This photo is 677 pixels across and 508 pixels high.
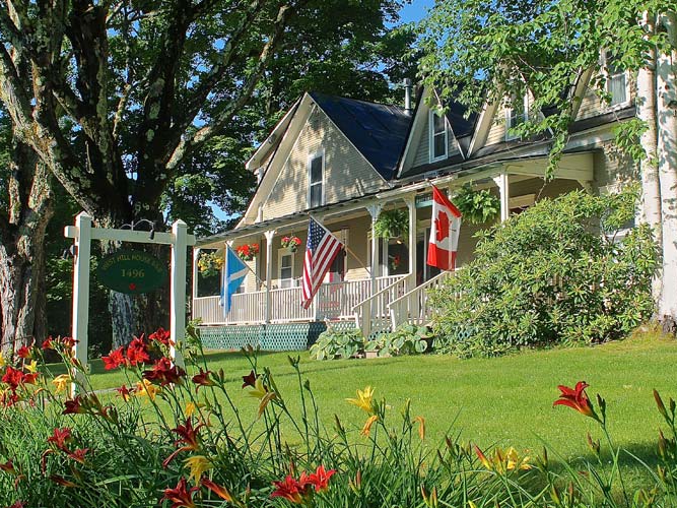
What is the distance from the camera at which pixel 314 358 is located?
14.9m

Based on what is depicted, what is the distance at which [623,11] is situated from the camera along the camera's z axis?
1049cm

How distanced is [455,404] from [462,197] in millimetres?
8921

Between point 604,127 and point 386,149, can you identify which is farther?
point 386,149

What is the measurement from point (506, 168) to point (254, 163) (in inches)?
586

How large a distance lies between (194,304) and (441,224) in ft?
46.7

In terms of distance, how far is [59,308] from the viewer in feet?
143

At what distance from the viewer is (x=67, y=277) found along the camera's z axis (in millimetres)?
37651

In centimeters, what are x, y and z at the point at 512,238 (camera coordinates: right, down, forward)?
(291, -26, 1306)

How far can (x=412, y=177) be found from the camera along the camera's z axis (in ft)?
66.7

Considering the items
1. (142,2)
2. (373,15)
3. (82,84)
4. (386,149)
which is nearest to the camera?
(82,84)

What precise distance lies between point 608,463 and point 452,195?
39.2ft

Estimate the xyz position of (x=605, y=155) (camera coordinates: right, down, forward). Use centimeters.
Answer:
(527, -193, 1540)

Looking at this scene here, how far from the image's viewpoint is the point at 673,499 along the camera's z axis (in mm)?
2313

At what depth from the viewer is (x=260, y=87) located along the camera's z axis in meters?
32.6

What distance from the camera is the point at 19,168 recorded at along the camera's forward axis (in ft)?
55.5

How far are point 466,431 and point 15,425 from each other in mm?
3186

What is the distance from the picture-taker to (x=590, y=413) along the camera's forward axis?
77.2 inches

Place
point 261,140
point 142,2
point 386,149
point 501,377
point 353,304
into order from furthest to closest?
point 261,140 → point 386,149 → point 353,304 → point 142,2 → point 501,377

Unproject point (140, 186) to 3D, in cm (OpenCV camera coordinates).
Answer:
(-280, -95, 1104)

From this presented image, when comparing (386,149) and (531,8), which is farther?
(386,149)

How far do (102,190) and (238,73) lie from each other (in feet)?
73.9

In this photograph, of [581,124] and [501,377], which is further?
[581,124]
